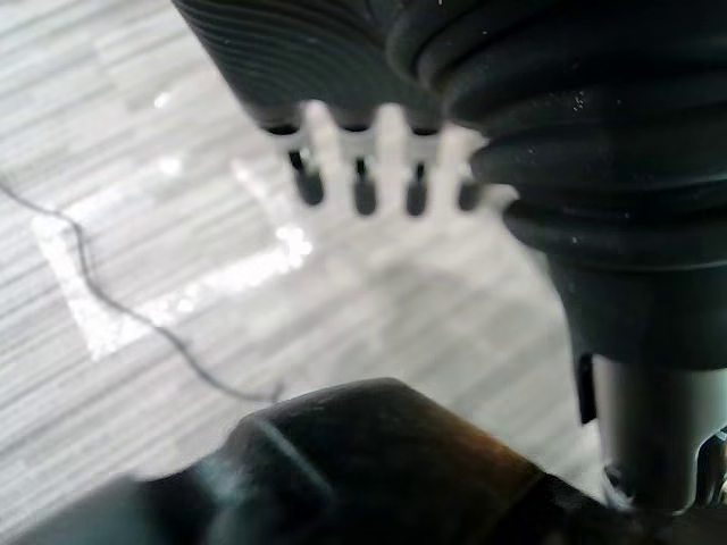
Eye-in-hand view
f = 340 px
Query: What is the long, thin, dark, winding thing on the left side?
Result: A cable or cord
Query: Given the spot at 531,472 and the grey striped carpet floor @ 147,228, return the one closer to the camera.
Result: The spot at 531,472
Query: Depth of the spot at 632,302 from the viewer? Answer in cm.
Result: 7.8 cm
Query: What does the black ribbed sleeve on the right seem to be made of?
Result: Rubber or flexible plastic
Query: Determine whether the spot at 9,287 or the spot at 621,350 is closer to the camera.
Result: The spot at 621,350
Query: Please report the distance between the lens and the spot at 280,286. Answer in cm.
Result: 57.0 cm
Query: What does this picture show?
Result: A close-up view of black robot parts, including a ribbed rubbery sleeve and a row of dark-tipped prongs, above a blurry grey streaked floor with a thin dark cable on it.
